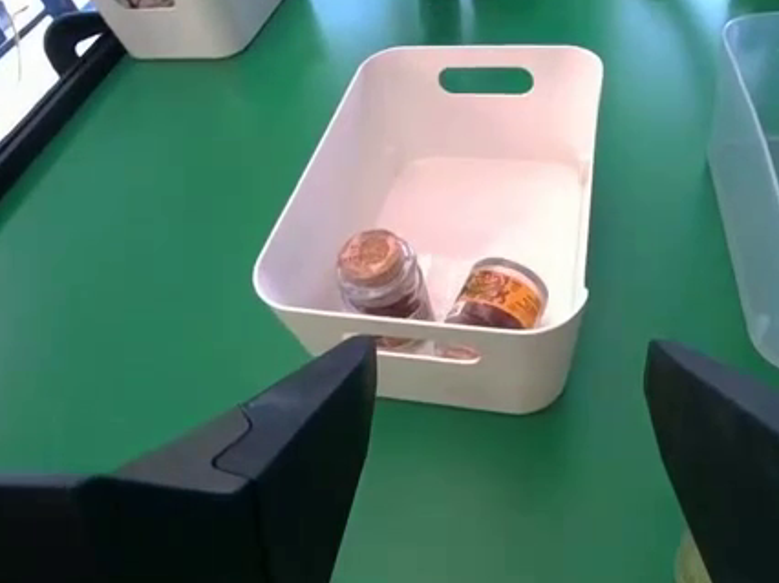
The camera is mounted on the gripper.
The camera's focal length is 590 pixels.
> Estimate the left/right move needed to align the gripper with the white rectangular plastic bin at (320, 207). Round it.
left by 8 centimetres
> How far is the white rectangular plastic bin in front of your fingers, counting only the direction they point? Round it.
19 centimetres
